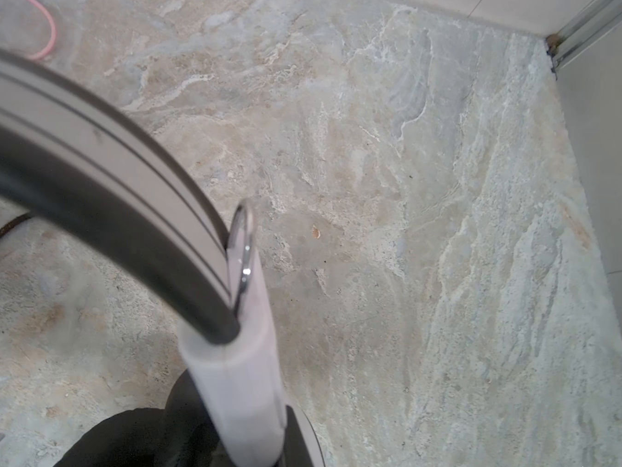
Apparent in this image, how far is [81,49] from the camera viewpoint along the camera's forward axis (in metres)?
0.267

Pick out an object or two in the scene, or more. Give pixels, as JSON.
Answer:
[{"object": "white slider", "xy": [240, 383]}]

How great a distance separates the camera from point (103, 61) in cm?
27.1

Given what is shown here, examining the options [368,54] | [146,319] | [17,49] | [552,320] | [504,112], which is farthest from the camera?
[504,112]

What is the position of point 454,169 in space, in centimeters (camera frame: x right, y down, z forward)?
(15.3, -6.4, 37.6)

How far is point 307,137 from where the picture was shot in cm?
32.2

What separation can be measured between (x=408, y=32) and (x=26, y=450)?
1.759 ft

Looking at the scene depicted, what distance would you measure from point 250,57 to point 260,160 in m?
0.115

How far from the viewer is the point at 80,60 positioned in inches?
10.35

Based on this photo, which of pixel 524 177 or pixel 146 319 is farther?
pixel 524 177

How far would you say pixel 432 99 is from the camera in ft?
1.310

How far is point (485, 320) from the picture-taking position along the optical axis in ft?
1.077

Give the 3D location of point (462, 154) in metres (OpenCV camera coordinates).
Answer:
(0.165, -0.081, 0.387)

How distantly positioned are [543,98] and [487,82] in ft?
0.278

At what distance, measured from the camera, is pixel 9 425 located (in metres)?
0.170

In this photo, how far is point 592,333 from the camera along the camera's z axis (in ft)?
1.210

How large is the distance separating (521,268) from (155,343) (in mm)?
367

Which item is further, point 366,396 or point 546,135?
point 546,135
